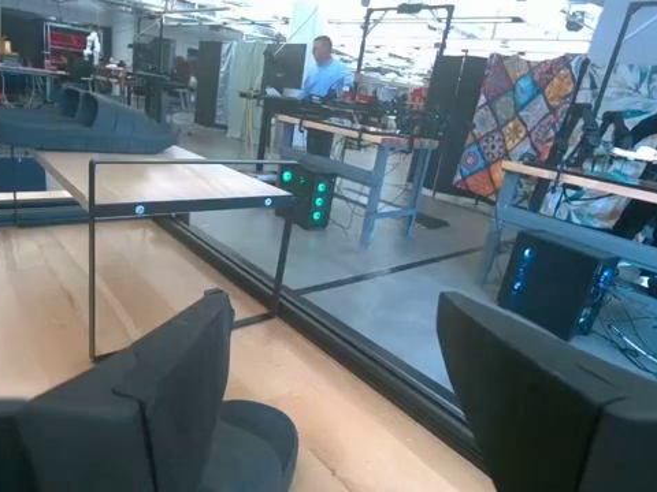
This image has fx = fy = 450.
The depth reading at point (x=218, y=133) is 3.85 meters.
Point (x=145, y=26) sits 3.51 meters from the camera.
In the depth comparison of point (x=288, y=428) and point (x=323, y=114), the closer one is point (x=288, y=428).
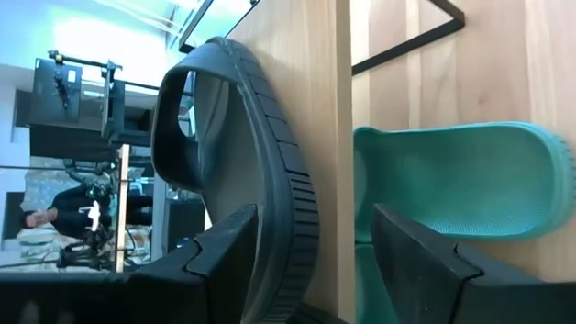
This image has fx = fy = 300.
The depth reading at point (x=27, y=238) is 3.30 meters.
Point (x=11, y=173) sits 3.25 meters from the camera.
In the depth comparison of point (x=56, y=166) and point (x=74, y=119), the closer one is point (x=74, y=119).
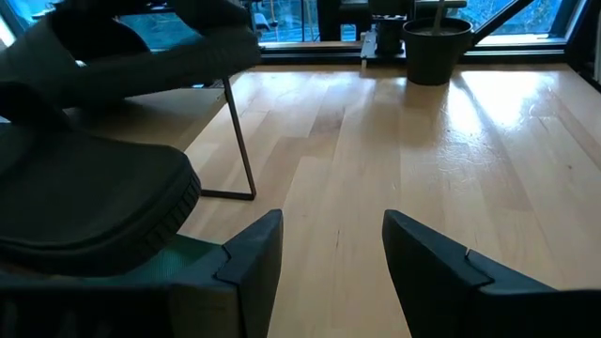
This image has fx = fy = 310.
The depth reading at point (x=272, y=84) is 0.67 meters.
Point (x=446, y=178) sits 0.39 meters from the camera.
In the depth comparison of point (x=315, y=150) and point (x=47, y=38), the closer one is point (x=47, y=38).
